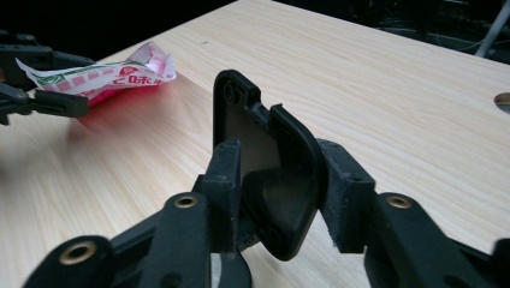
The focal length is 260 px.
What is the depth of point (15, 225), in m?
0.257
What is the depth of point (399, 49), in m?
0.403
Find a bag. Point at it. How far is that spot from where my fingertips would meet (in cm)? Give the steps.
Where the fingertips would meet: at (275, 159), depth: about 11.2 cm
Bag: at (114, 75), depth: about 28.8 cm
Ahead = object depth - fingertip depth = 28.8 - 11.2 = 17.6 cm
Right of the fingertips: about -16.3 cm
Down from the fingertips: about -8.3 cm
Distance = sqrt(ahead^2 + right^2 + down^2) = sqrt(17.6^2 + (-16.3)^2 + (-8.3)^2) = 25.4 cm
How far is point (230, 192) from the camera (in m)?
0.071
